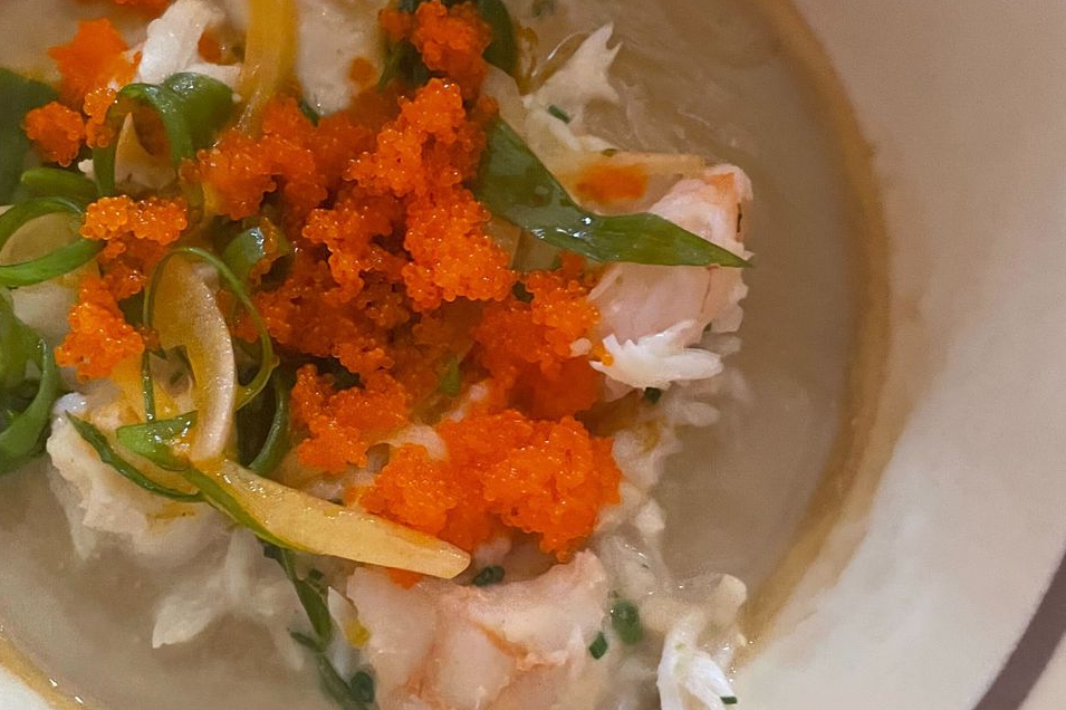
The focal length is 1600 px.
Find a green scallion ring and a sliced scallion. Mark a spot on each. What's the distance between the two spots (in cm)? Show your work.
Green scallion ring: at (35, 264), depth ≈ 18.9 cm
Sliced scallion: at (577, 226), depth ≈ 19.0 cm
Gap across the image ≈ 6.5 cm
Depth gap = 19.0 - 18.9 = 0.1 cm
Total distance = sqrt(gap across the image^2 + depth gap^2) = sqrt(6.5^2 + 0.1^2) = 6.5 cm
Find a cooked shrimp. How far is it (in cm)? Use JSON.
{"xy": [485, 654], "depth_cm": 18.2}
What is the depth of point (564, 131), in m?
0.198
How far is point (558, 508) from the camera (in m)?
0.180
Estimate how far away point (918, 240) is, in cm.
19.0
